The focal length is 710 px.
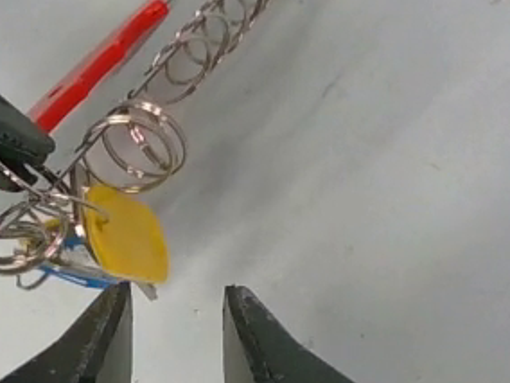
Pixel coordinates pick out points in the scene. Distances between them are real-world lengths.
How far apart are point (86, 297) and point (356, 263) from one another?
99mm

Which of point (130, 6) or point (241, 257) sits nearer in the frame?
point (241, 257)

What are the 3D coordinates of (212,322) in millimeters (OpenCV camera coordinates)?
(-15, 47, 248)

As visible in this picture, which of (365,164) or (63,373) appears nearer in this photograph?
(63,373)

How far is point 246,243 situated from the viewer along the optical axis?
0.251 metres

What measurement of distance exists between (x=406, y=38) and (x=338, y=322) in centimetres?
10.3

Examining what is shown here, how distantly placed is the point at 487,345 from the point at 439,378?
0.019m

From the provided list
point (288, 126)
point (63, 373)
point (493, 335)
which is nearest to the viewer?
point (63, 373)

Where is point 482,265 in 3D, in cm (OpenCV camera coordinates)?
(7.4, 2.4, 23.9)

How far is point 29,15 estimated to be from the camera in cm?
28.0

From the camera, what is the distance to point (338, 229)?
247 mm

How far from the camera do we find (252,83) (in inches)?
10.30

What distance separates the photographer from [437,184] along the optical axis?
0.246 meters

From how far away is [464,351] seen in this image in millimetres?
235

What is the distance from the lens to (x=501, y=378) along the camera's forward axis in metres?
0.231

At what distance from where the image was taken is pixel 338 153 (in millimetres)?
252

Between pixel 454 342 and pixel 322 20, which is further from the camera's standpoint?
pixel 322 20

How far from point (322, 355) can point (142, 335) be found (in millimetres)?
64

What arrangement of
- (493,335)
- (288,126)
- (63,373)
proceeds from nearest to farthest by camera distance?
(63,373) < (493,335) < (288,126)

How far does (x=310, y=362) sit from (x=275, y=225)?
0.151m

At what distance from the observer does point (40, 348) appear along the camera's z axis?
25.5 cm

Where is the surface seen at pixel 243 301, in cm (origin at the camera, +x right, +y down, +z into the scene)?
(-0.2, 2.0, 12.9)

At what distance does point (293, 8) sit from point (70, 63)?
89 millimetres
